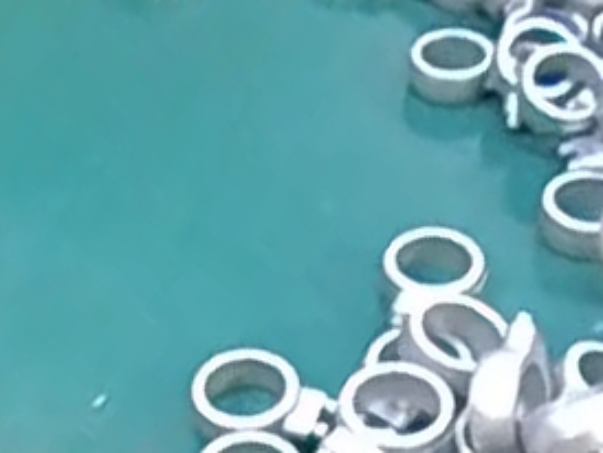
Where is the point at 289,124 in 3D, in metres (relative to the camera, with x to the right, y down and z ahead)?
(-0.004, -0.031, 0.443)

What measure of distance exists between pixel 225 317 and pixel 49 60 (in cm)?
14.1

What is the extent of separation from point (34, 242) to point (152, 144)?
0.057 meters

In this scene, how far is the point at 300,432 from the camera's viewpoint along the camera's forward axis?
1.099ft

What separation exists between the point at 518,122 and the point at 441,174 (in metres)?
0.028

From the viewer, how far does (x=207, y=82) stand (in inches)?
18.28

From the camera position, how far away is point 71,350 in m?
0.368

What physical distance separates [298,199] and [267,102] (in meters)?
0.049

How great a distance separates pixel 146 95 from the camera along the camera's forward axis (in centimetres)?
46.0

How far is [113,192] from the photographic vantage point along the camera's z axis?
0.423m

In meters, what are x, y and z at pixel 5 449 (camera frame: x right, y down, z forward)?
(-0.071, 0.053, 0.344)

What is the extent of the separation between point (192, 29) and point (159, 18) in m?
0.013

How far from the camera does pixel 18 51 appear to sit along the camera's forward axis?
1.583 ft

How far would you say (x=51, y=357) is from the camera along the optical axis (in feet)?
1.203

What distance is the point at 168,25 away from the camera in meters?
0.489

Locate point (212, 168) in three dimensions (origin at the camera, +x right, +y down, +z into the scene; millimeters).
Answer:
(-26, -17, 430)

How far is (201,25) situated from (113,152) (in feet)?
0.234

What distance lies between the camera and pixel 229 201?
1.365 ft
